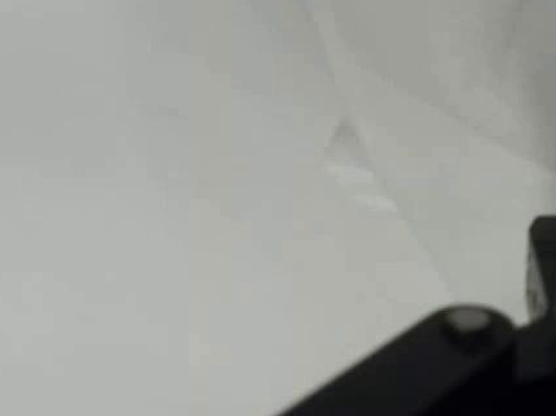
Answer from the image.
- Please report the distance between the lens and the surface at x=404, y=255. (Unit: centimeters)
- It's 41.6 cm away.
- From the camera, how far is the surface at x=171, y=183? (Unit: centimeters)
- Approximately 44.7 cm.
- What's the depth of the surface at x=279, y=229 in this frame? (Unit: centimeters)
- Around 43.6 cm.
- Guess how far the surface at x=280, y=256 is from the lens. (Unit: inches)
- Around 17.4 in.
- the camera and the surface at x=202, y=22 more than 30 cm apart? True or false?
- true
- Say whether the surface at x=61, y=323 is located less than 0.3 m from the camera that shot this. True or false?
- false
